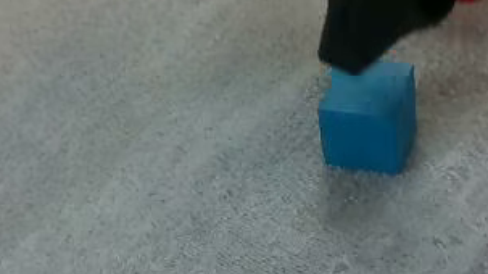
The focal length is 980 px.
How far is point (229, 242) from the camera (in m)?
0.483
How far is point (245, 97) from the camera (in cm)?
54.7
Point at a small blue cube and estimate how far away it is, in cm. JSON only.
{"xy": [366, 113], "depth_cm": 46.7}
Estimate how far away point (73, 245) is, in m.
0.497
